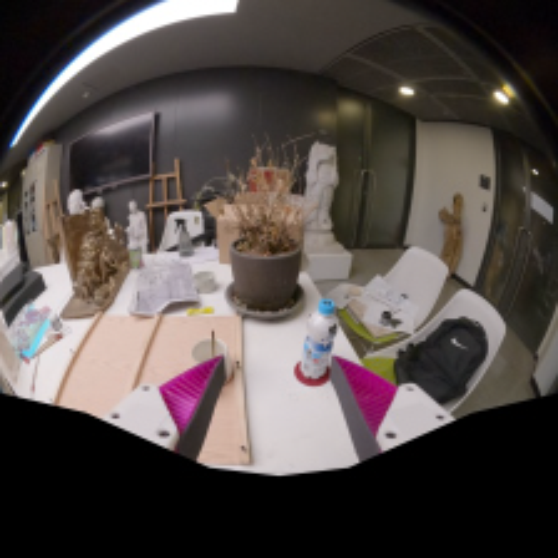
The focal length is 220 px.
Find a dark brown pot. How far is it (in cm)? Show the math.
Position in the image: (260, 282)
Endpoints: (233, 275), (295, 280)
Span in pixels = √((295 − 233)² + (280 − 275)²) = 62 px
True span ≈ 18.9 cm
Distance from the camera = focal length × true span ÷ span in pixels = 220 × 18.9 ÷ 62 = 67.1 cm
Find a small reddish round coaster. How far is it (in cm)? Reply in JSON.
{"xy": [300, 374], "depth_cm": 48.6}
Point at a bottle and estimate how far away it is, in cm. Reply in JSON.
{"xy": [322, 325], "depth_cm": 40.9}
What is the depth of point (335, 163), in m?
2.091
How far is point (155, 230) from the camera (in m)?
2.434
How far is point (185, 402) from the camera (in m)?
0.088
